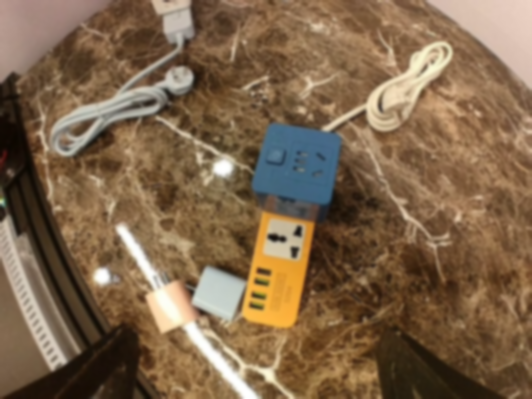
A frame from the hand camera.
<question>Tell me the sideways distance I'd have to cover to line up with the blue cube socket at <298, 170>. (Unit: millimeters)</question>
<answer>right by 28</answer>
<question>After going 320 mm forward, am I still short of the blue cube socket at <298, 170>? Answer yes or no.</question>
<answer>No</answer>
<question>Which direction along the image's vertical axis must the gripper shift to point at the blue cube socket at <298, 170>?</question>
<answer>up</answer>
